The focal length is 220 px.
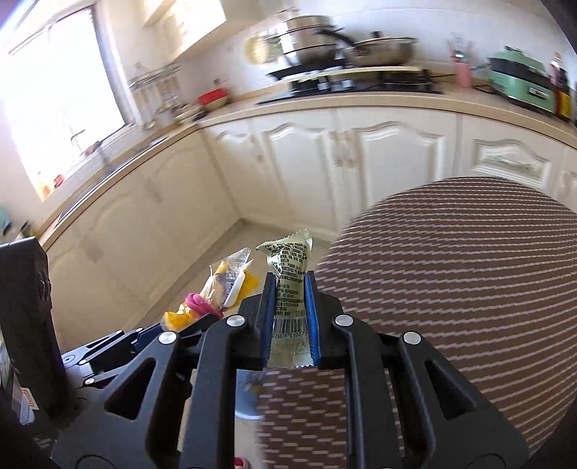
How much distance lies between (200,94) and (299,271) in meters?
1.968

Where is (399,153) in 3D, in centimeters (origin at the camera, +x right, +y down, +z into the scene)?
(34.9, -22.0, 62.2)

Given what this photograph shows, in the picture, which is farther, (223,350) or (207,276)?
(207,276)

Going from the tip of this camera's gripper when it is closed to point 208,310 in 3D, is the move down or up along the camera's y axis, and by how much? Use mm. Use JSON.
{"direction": "down", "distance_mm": 31}

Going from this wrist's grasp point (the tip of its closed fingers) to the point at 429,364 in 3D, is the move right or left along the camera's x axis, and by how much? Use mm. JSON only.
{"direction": "right", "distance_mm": 46}

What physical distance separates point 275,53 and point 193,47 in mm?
595

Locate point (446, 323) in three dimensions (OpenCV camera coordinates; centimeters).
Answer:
(13.7, 8.9, 14.3)

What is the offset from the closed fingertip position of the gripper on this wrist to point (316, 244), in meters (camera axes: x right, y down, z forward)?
(0.148, 0.088, 1.109)

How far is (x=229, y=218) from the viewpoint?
4.708 feet

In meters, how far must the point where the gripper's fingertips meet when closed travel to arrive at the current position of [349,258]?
0.126

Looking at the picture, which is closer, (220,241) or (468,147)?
(468,147)

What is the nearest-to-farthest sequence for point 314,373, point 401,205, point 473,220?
point 314,373 < point 473,220 < point 401,205

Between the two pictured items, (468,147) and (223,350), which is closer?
(223,350)

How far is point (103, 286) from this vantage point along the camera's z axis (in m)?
0.790

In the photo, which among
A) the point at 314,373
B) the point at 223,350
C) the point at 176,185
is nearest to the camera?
the point at 223,350

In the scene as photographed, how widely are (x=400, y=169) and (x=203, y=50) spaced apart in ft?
5.445

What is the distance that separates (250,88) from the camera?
4.645ft

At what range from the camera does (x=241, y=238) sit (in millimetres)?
1484

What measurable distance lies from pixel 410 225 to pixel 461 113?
47.0cm

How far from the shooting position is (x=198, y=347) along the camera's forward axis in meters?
0.068

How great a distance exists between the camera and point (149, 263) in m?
1.009

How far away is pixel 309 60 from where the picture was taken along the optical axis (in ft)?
2.552

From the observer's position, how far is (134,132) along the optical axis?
122.0 cm

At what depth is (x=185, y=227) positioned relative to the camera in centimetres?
117.3

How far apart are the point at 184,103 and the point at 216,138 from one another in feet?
2.572

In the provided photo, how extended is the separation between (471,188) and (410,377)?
1.123 feet

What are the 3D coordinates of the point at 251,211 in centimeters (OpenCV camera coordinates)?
(-24.0, -6.8, 138.4)
